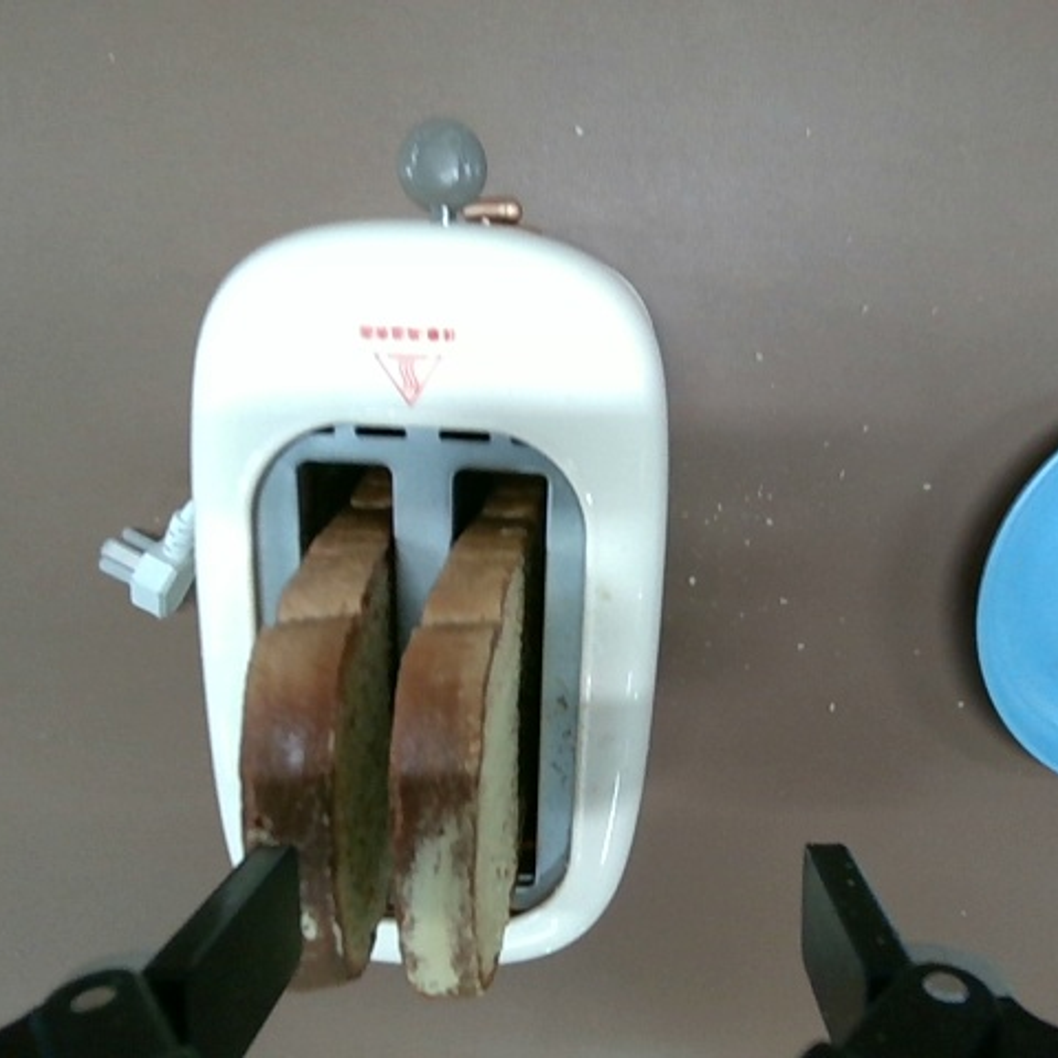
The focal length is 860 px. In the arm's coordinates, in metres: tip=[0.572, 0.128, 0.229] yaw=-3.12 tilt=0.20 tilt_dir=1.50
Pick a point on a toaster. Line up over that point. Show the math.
Toaster: pixel (622, 395)
Spot straight below the gripper: (574, 682)
Error right in the picture ≈ 0.015 m
Error up in the picture ≈ 0.079 m
Picture right, in the arm's axes = (cos(yaw), sin(yaw)) = (cos(-3.12), sin(-3.12)) = (-1.000, -0.022)
Picture up, in the arm's axes = (-sin(yaw), cos(yaw)) = (0.022, -1.000)
Move = error right × picture right + error up × picture up = 0.015 × (-1.000, -0.022) + 0.079 × (0.022, -1.000) = (-0.013, -0.079) m
New position = tip + move = (0.572, 0.128) + (-0.013, -0.079) = (0.559, 0.049) m
Distance to move = √((-0.013)² + (-0.079)²) = 0.080 m
Lined up before moving (within 0.02 m)? 0.080 ≥ 0.02, so no
